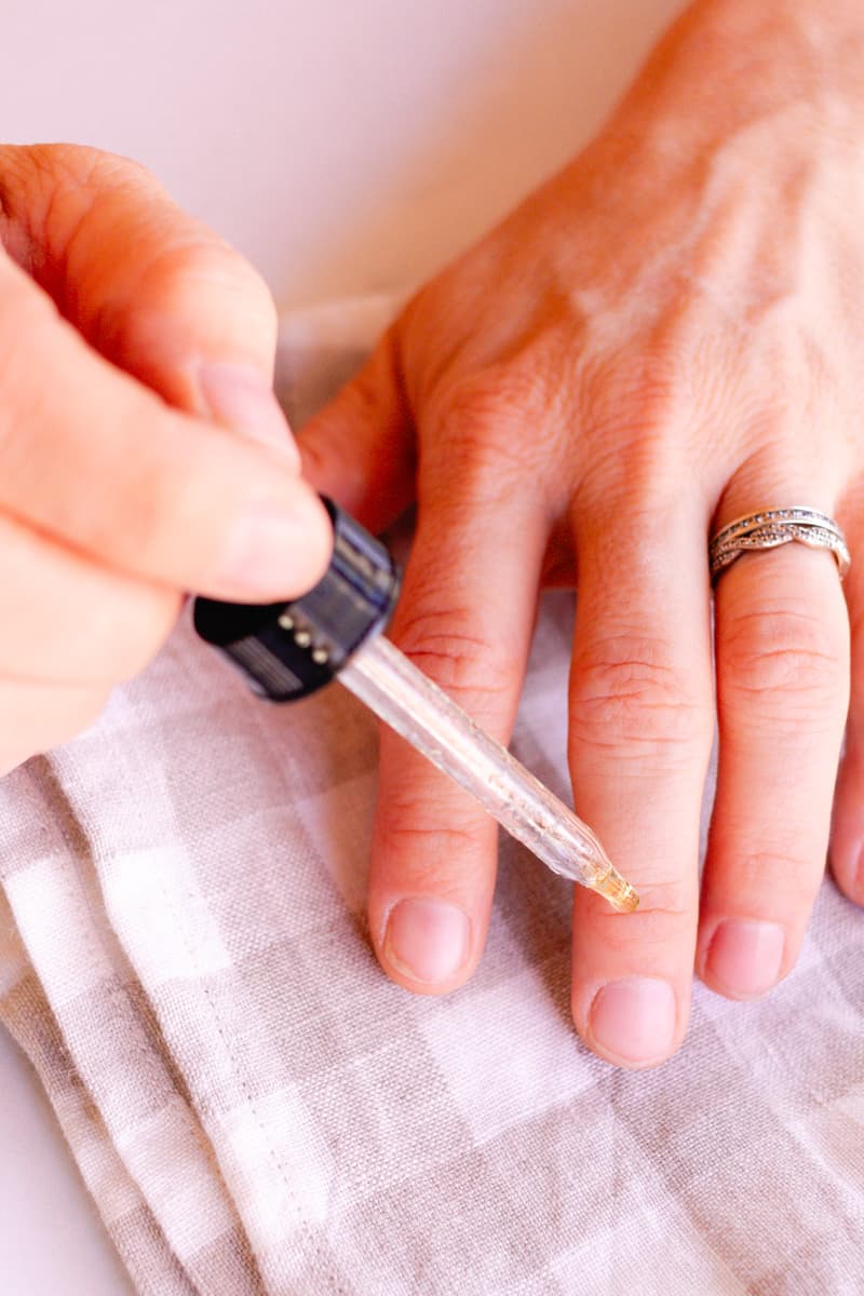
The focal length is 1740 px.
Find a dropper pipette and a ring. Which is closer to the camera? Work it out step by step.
Dropper pipette: pixel (401, 699), depth ≈ 22.1 cm
Ring: pixel (777, 536), depth ≈ 28.2 cm
Depths: 22.1 < 28.2
Closer to the camera: dropper pipette
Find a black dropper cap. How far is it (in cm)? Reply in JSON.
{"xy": [310, 618], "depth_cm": 19.9}
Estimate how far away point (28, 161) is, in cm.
24.3
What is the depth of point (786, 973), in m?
0.262
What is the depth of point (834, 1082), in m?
0.252
